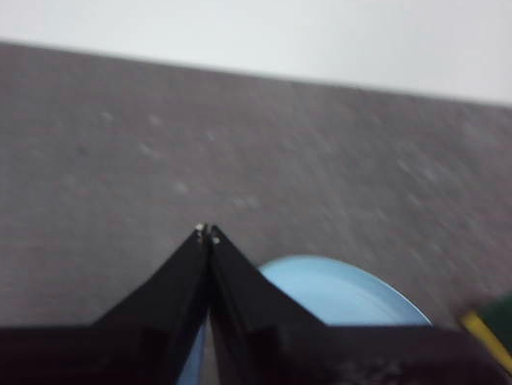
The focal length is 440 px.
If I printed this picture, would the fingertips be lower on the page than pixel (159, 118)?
Yes.
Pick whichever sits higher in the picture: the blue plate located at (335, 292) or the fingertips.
The fingertips.
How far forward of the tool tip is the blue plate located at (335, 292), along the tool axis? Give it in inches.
~9.3 in.
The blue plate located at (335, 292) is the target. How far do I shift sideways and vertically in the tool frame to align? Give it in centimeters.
12.3 cm right, 20.5 cm down.
